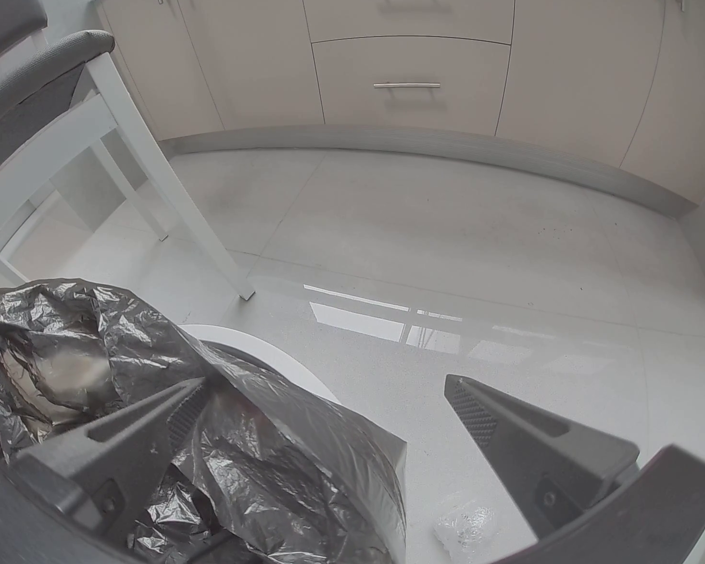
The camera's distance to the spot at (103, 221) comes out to 646 mm.
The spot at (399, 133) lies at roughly 629 mm from the camera.
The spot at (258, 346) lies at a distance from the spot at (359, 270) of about 341 mm.
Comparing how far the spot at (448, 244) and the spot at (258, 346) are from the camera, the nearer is the spot at (258, 346).
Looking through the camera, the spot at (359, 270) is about 464 mm away.
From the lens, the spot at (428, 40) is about 374 mm away.
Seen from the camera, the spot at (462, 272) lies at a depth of 446 mm.
